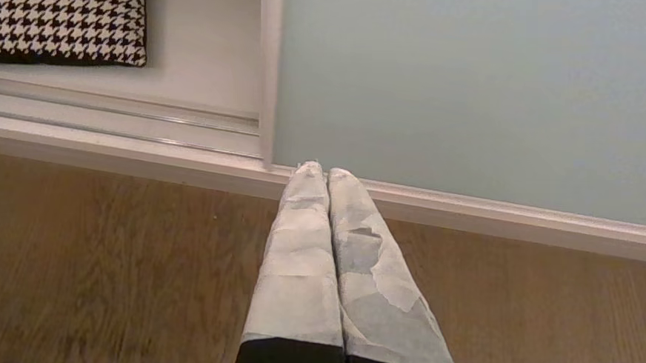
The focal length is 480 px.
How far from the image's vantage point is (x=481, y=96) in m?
0.566

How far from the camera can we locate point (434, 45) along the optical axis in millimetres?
499

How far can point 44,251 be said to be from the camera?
677 millimetres

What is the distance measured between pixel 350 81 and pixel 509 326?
17.76 inches

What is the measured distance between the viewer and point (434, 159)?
69.4 cm

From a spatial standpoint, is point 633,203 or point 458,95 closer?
point 458,95

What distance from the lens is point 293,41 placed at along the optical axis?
1.645 feet

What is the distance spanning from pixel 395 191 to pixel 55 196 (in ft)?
1.755

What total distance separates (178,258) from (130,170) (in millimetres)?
168

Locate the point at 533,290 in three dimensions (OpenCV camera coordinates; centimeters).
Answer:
(32.6, 17.1, 76.3)

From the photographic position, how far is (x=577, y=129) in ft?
2.006

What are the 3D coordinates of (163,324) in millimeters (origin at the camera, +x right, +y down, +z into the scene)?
(-228, 204, 654)

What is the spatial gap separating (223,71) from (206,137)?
0.120 m

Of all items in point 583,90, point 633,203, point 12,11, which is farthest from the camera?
point 633,203

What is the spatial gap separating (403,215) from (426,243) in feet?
0.184

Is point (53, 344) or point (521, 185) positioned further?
point (521, 185)

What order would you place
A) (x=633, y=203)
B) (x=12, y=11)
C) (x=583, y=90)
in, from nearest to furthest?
1. (x=583, y=90)
2. (x=12, y=11)
3. (x=633, y=203)

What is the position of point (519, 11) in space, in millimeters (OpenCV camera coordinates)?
(177, -154, 458)

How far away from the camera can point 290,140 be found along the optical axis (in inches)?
26.15

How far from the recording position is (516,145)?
25.58 inches

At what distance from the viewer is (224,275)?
70.0 centimetres

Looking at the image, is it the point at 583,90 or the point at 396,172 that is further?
the point at 396,172

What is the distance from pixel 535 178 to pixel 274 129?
1.272ft
